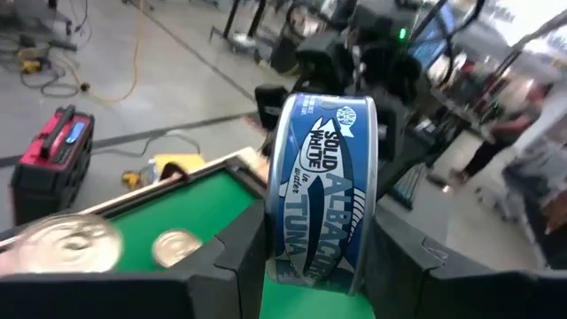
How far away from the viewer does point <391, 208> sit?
0.95 meters
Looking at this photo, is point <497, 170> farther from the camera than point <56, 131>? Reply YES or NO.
YES
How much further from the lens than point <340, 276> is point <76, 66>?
2.26 meters
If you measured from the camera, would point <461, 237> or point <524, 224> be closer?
point <461, 237>
